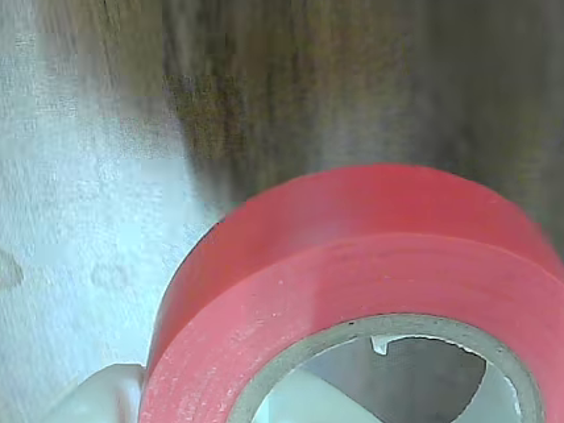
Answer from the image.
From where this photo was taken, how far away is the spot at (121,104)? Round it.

About 13cm from the camera.

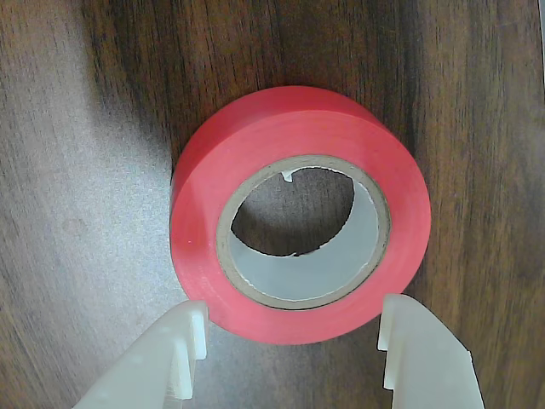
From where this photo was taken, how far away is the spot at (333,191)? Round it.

About 14cm from the camera.

